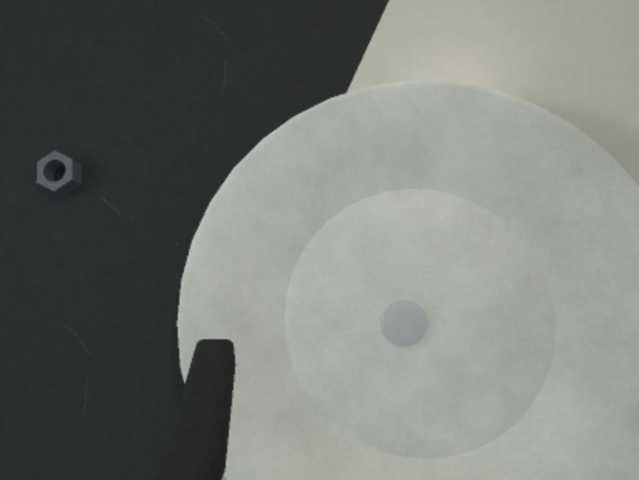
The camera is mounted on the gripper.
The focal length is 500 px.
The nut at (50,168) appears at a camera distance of 26 centimetres.
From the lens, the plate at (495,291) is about 25 centimetres away.
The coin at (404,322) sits 24 centimetres from the camera.
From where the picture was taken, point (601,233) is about 24 centimetres away.
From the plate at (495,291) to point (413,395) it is 6 centimetres.
